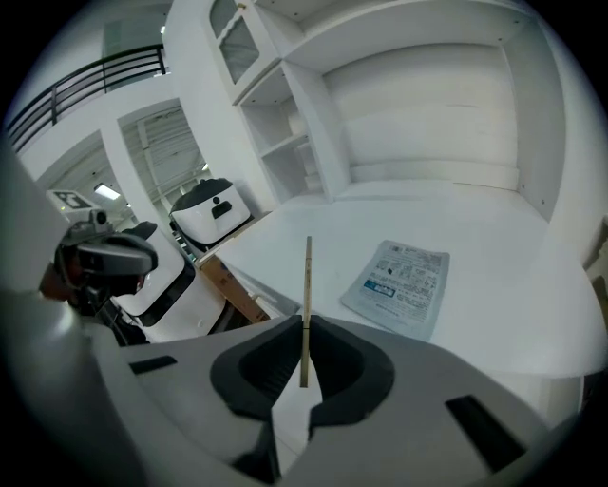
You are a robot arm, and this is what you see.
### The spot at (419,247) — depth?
0.208 meters.

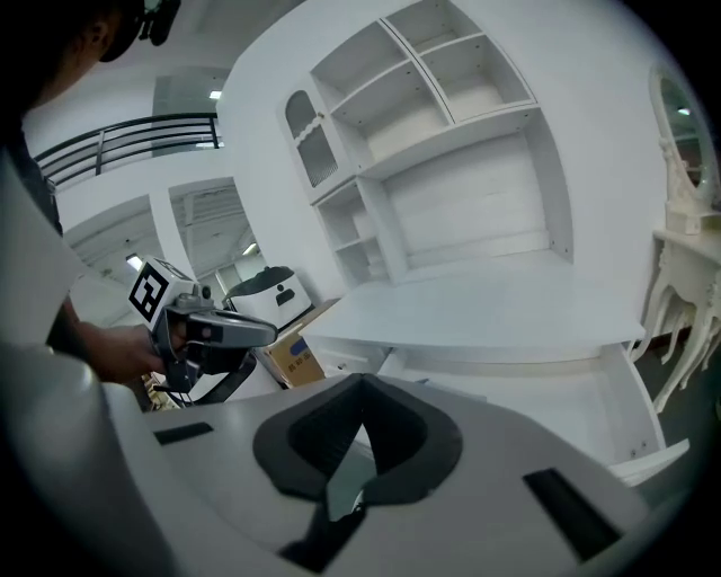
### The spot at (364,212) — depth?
0.933 meters.

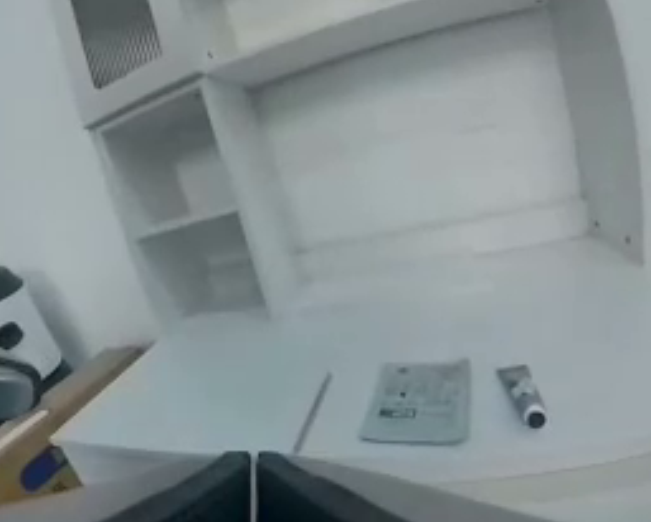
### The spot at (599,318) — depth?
0.508 meters.

